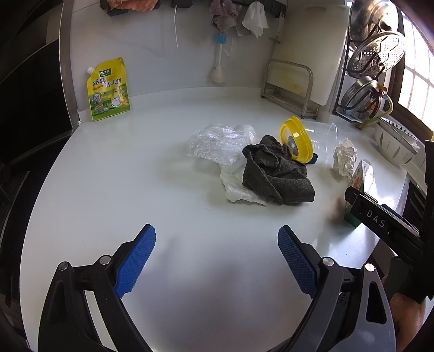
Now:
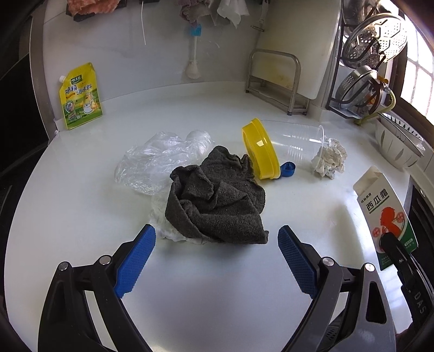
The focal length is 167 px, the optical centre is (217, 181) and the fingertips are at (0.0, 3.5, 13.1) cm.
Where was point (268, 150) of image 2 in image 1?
[305, 139]
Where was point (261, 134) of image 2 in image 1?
[300, 127]
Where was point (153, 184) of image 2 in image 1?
[228, 157]
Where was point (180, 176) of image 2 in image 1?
[251, 152]
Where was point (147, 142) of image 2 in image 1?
[206, 128]
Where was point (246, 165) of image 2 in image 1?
[286, 151]
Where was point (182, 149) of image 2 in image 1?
[240, 135]
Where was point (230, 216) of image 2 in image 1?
[291, 179]
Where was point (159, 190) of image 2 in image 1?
[234, 162]
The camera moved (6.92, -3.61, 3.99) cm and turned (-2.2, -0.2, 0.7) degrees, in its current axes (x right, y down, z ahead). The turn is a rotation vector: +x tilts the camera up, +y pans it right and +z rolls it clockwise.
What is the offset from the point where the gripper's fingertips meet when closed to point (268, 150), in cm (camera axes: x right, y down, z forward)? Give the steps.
In image 1: (305, 139)
Lens distortion: too large to triangulate
Depth by eye ~ 15.5 cm
Right of the camera ~ 5.0 cm
Down from the camera ~ -3.0 cm
From the fingertips = (right, down, depth) - fingertips = (5.0, -3.0, 15.5) - (0.0, 3.5, 13.1) = (5.0, -6.5, 2.4) cm
Between the fingers? no
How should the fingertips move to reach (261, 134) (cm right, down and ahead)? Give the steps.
In image 1: (300, 127)
Lens distortion: too large to triangulate
Depth by eye ~ 15.8 cm
Right of the camera ~ 4.4 cm
Down from the camera ~ -4.6 cm
From the fingertips = (right, down, depth) - fingertips = (4.4, -4.6, 15.8) - (0.0, 3.5, 13.1) = (4.4, -8.1, 2.7) cm
Between the fingers? no
